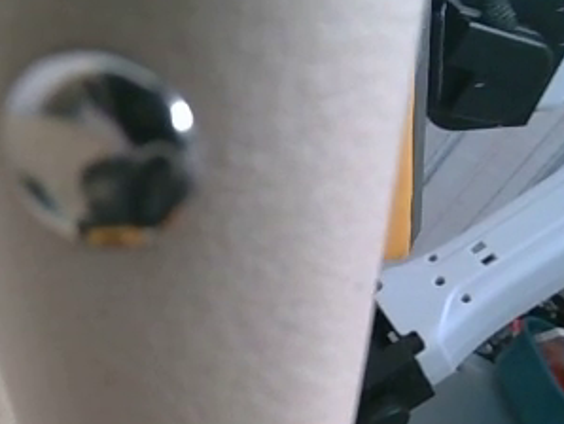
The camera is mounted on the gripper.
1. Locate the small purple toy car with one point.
Not found
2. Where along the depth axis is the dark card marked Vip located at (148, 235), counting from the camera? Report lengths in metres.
No dark card marked Vip in view
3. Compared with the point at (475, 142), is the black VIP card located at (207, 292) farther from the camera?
No black VIP card visible
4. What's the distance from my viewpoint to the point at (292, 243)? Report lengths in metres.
0.042 m
